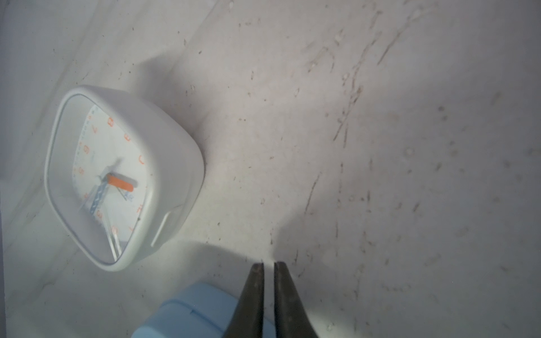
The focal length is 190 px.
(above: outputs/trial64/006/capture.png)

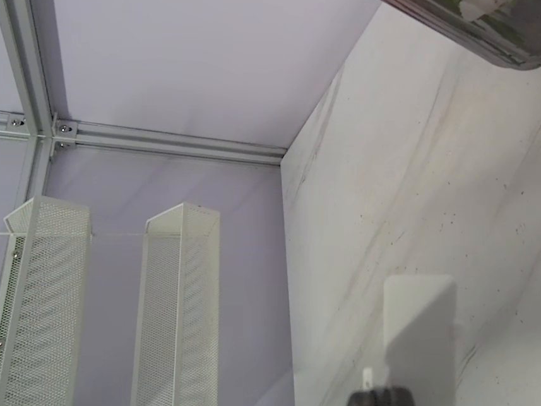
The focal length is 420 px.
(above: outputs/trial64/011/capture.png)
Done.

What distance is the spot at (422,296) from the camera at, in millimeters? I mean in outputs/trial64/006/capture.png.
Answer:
Depth: 78mm.
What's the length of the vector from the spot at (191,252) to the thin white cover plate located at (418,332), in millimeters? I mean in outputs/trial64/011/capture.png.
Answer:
Around 569mm, point to point.
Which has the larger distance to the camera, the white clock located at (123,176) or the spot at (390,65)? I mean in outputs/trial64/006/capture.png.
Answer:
That's the white clock located at (123,176).
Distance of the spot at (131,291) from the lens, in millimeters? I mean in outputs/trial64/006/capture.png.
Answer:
Maybe 170mm.
